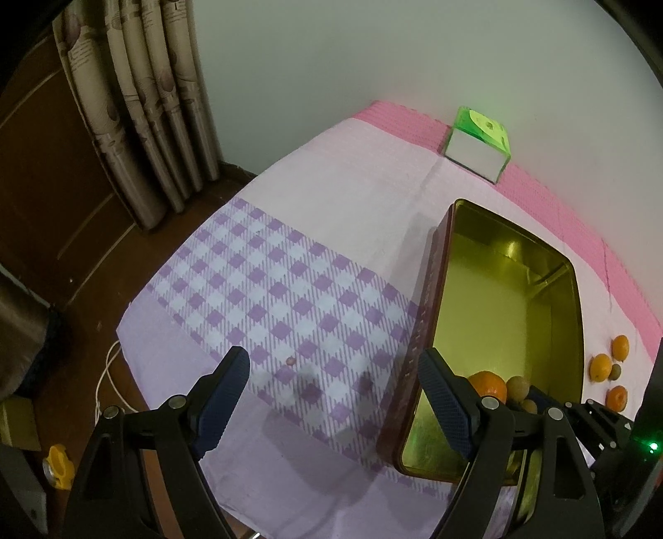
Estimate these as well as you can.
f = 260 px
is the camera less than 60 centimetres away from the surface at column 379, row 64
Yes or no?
Yes.
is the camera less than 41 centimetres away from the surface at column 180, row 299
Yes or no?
Yes.
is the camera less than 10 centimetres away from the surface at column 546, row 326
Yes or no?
No.
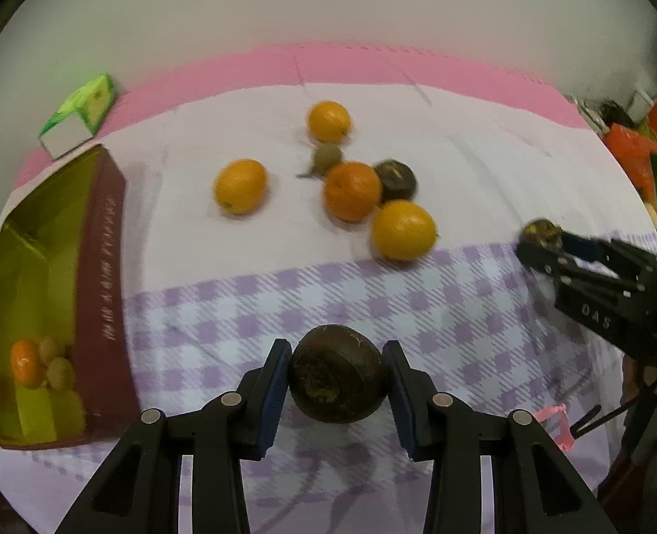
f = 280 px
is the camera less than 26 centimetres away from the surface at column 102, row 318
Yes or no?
Yes.
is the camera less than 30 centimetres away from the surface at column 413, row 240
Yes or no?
Yes.
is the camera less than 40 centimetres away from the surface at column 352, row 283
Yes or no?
Yes.
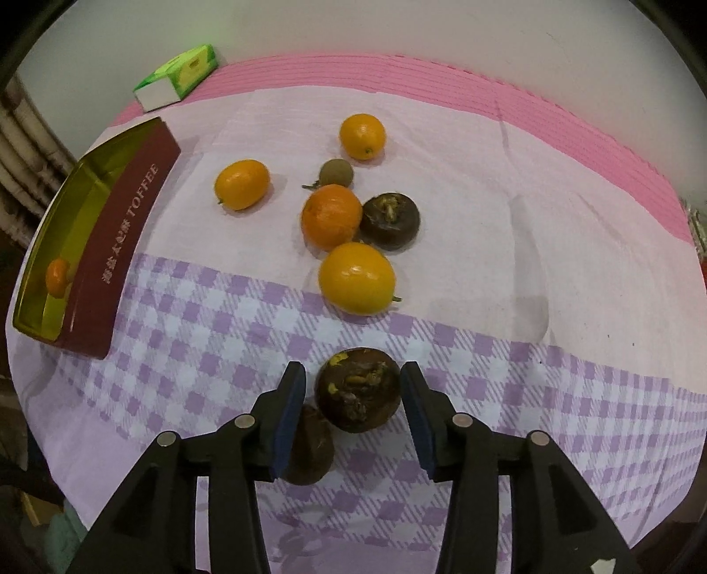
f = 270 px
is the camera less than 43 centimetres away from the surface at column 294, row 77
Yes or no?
Yes.
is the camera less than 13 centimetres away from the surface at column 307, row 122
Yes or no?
No.
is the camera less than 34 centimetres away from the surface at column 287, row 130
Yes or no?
Yes.
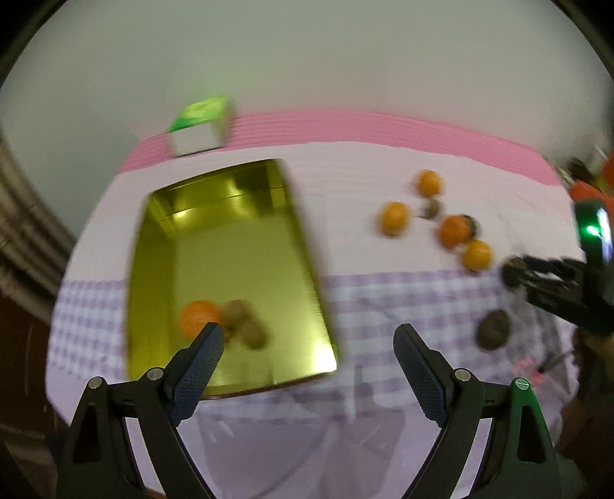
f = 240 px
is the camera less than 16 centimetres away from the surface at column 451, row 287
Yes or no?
No.
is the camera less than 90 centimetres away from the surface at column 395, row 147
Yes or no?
Yes.
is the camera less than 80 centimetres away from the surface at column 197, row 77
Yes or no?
Yes.
